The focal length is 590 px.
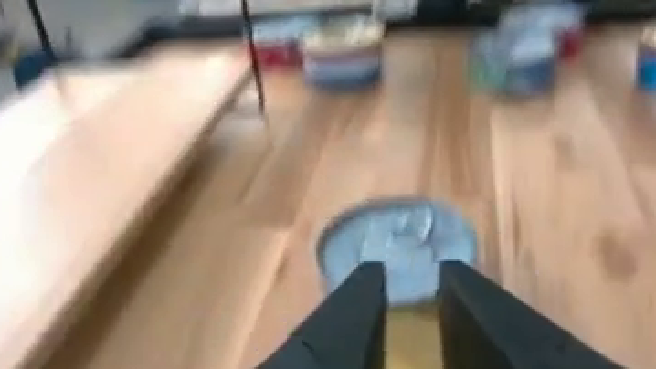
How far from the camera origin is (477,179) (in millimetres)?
409

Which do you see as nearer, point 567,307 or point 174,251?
point 567,307

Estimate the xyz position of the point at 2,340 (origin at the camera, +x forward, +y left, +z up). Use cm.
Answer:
(26.9, 14.4, -6.9)

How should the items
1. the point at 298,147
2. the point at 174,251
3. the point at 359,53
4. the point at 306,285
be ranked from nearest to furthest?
the point at 306,285
the point at 174,251
the point at 298,147
the point at 359,53

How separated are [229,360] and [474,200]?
189mm

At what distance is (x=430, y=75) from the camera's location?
574 millimetres

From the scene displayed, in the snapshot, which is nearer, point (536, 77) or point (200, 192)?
point (200, 192)

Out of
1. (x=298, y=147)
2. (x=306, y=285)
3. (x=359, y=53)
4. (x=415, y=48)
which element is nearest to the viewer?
(x=306, y=285)

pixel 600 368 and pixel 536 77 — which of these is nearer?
pixel 600 368

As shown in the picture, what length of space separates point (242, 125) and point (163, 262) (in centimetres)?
18.6

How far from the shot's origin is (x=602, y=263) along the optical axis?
1.056 ft

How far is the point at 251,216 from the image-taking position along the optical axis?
407 mm

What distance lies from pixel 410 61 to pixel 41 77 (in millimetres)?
375

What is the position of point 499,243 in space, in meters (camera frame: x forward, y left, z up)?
(0.348, -0.103, -0.035)

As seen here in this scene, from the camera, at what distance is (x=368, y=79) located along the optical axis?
1.868 ft

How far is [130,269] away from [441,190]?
20.8cm

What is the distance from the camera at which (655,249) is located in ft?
1.068

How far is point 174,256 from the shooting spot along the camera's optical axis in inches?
14.96

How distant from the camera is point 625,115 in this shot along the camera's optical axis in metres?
0.461

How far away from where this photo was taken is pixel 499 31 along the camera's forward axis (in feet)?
1.854

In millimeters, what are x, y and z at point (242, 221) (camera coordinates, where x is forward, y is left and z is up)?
(405, 57, -25)

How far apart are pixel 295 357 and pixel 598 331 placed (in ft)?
0.850

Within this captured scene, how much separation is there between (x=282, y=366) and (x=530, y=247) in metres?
0.303
